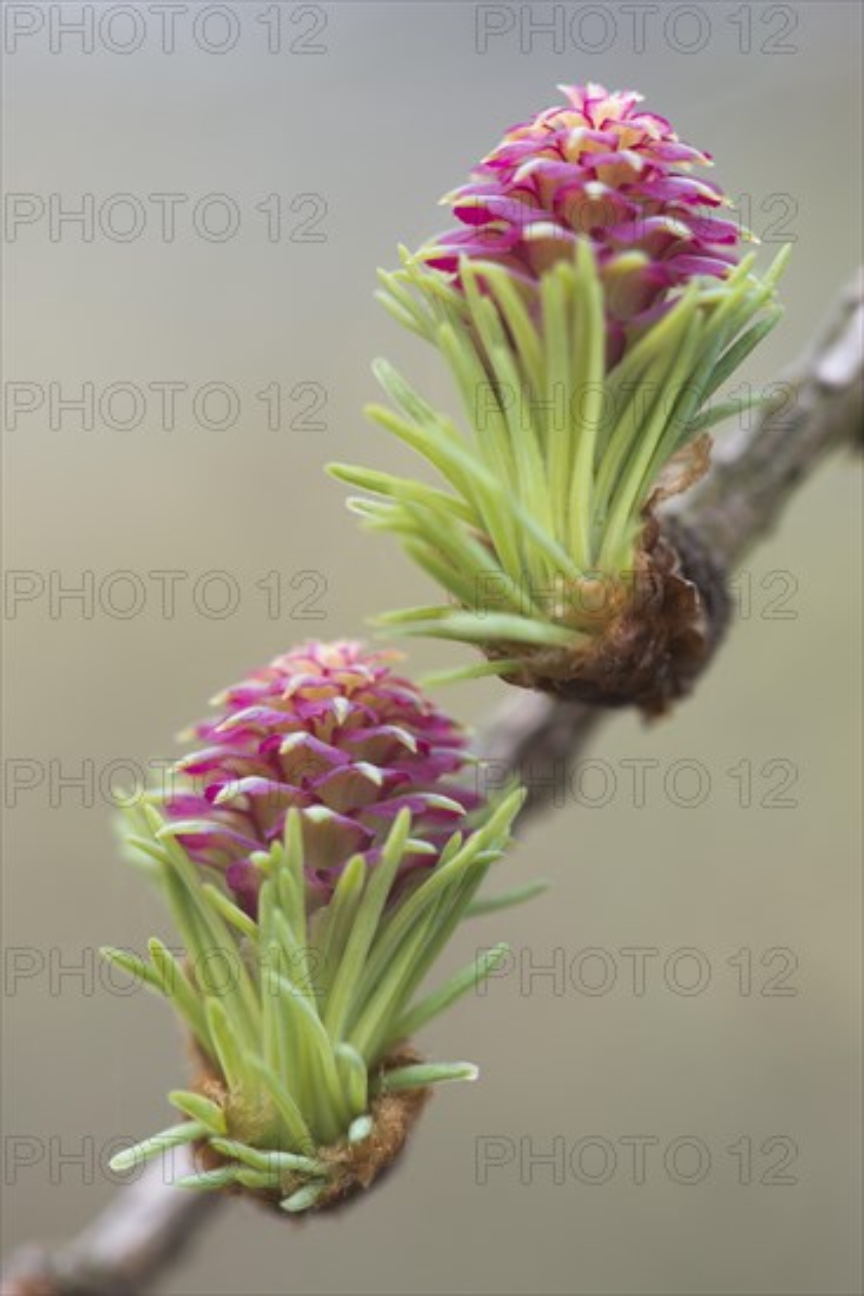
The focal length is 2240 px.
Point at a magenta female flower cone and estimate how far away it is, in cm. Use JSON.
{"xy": [570, 404], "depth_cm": 8.6}
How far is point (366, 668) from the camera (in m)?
0.092
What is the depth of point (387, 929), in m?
0.090
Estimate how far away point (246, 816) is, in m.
0.089
